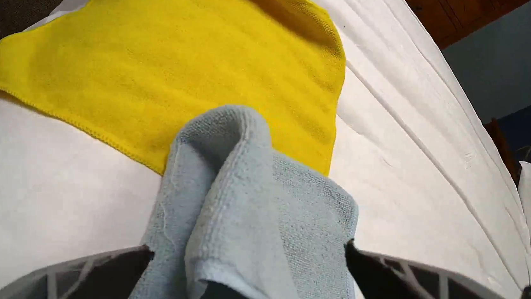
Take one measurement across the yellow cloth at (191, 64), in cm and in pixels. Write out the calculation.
Real span: about 24.4 cm
Edges: (81, 9), (334, 137)
Span in pixels = sqrt((334 - 81)^2 + (137 - 9)^2) = 284 px
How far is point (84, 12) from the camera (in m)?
0.23
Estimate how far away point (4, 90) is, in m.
0.16
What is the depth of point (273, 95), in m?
0.26
